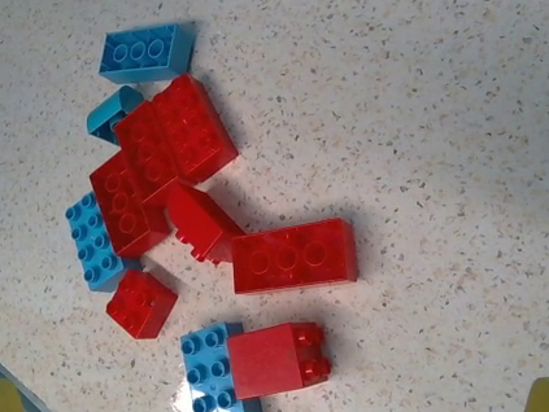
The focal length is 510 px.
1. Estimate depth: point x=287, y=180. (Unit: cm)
30.0
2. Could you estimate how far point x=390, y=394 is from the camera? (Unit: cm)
25.0
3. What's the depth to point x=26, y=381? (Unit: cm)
36.2
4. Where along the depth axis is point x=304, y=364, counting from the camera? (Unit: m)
0.245
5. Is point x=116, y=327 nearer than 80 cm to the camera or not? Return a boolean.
True
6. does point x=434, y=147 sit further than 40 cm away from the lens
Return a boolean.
False
